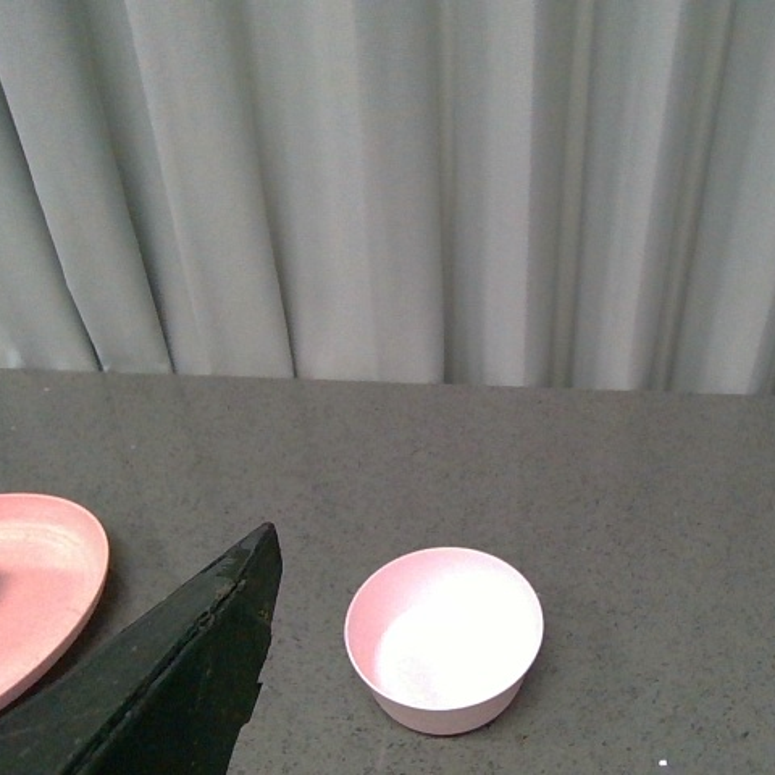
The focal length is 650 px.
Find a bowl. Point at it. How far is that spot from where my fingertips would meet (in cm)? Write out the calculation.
Where the fingertips would meet: at (529, 539), depth ≈ 10.0 cm
Bowl: at (443, 638), depth ≈ 43.4 cm
Forward = object depth - fingertip depth = 43.4 - 10.0 = 33.4 cm
Right of the fingertips ≈ -3.2 cm
Down from the fingertips ≈ 14.2 cm
Distance = √(forward² + right² + down²) = √(33.4² + (-3.2)² + 14.2²) = 36.4 cm
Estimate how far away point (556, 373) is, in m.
0.771
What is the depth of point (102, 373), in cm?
76.9
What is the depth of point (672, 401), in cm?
71.8
